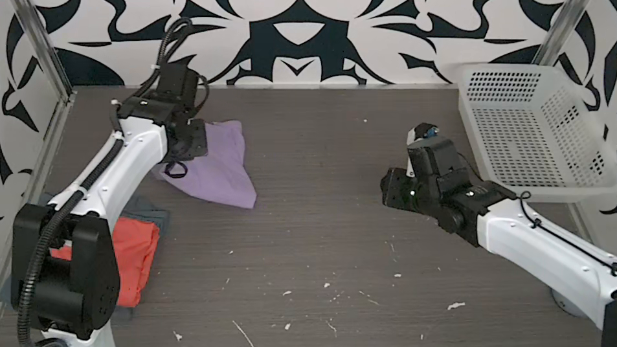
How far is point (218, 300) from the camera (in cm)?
89.3
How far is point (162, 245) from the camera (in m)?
0.970
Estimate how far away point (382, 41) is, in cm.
117.6
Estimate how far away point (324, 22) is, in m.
1.148
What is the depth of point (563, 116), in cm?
111.0
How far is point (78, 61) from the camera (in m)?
1.217
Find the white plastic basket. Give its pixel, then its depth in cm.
(533, 135), 113.9 cm
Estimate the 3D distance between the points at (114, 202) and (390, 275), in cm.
57.2
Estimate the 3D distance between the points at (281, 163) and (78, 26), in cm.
57.0
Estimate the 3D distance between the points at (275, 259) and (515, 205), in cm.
47.6
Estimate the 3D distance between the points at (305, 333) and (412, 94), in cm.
66.3
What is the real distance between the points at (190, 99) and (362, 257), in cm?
45.8
